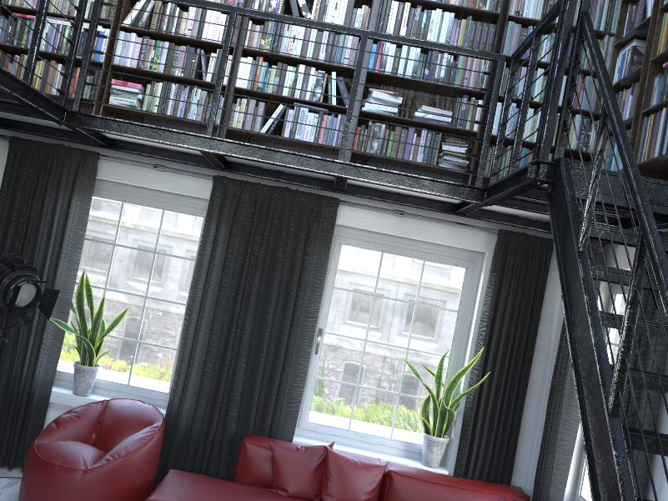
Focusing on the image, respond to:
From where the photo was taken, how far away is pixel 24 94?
392cm

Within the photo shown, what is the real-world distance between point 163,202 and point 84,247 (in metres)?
0.69

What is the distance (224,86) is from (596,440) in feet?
12.1

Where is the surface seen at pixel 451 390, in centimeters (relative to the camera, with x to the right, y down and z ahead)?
(83, 99, 526)

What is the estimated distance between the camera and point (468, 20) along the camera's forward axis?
523 cm

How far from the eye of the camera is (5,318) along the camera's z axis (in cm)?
527

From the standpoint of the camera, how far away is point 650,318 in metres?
3.83

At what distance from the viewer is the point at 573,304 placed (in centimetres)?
282

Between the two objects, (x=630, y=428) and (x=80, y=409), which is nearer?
(x=630, y=428)

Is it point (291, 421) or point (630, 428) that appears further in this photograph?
point (291, 421)

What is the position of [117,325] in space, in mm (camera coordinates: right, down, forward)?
(-1599, 553, 5397)

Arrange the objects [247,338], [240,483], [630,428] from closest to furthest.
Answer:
[630,428] → [240,483] → [247,338]

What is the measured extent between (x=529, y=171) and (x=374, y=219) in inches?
83.2

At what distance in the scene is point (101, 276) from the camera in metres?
5.56

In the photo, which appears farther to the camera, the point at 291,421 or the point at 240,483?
the point at 291,421

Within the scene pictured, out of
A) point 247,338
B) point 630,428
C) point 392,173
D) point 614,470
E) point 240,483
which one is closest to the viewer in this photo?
point 614,470

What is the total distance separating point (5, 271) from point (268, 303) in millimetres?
1771

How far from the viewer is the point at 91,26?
4532 mm

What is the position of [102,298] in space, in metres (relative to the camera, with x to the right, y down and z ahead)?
(-1.61, 0.34, 5.09)

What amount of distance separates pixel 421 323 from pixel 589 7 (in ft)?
9.08

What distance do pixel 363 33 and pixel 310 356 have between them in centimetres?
229

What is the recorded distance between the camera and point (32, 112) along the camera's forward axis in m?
4.52

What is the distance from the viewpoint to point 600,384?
2422mm
